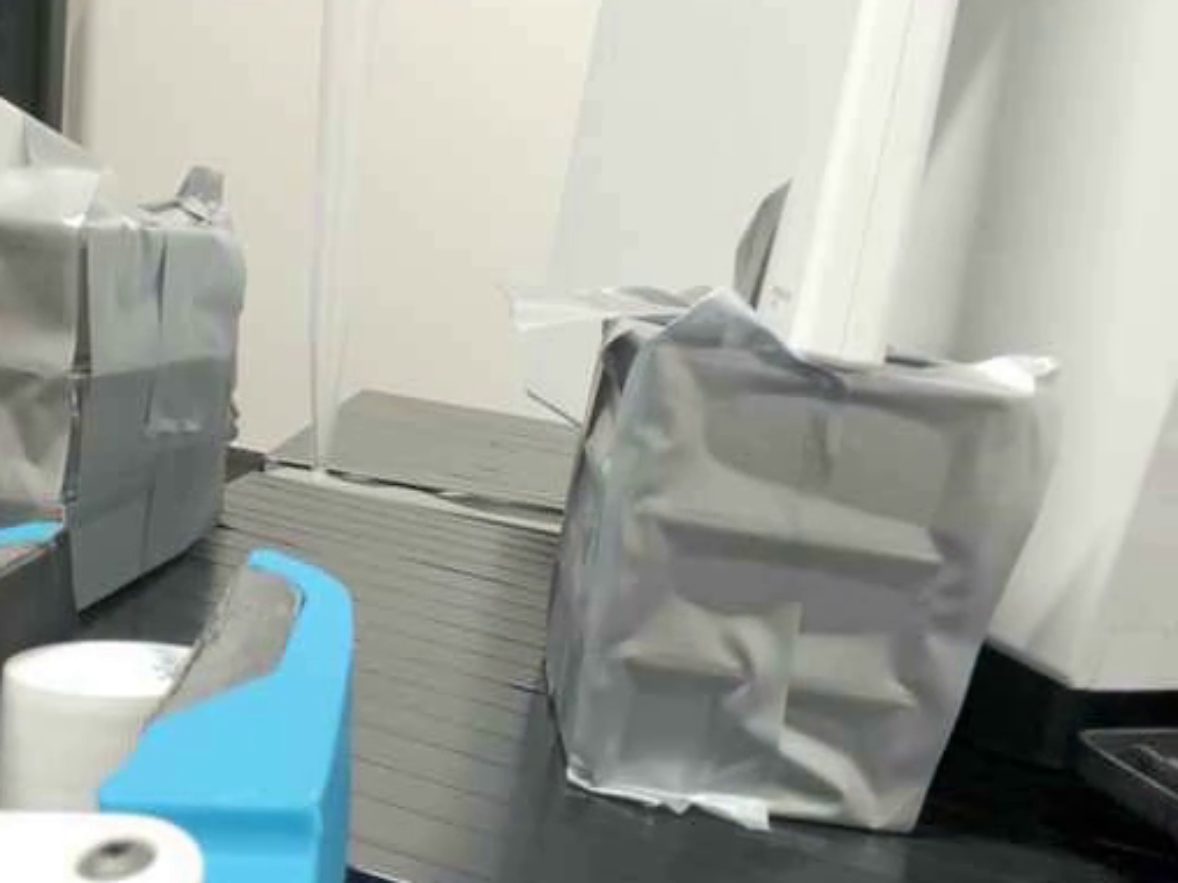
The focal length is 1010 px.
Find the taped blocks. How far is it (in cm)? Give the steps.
Location: (786, 582)
Endpoints: (737, 821), (832, 359)
Size in pixels = √((832 - 737)² + (821 - 359)²) = 472 px
Actual size ≈ 11.2 cm
Distance = focal length · actual size / size in pixels = 1010 · 11.2 / 472 = 24.0 cm
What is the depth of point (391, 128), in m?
1.017
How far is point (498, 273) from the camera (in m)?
1.027
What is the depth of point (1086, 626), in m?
0.243
